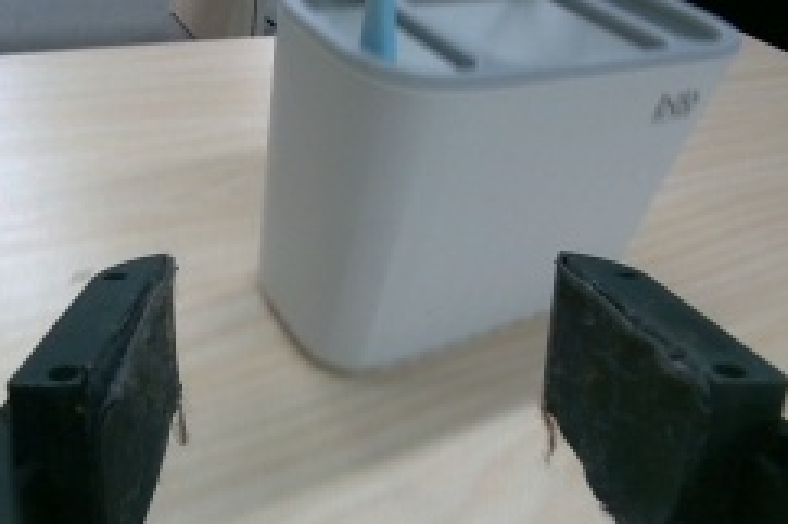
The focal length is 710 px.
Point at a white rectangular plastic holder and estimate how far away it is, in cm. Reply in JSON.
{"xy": [473, 157], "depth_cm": 19.4}
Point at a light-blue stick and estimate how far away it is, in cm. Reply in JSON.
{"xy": [379, 24], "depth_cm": 19.5}
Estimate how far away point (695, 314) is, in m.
0.083
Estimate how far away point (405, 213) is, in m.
0.198
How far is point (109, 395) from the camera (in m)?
0.073
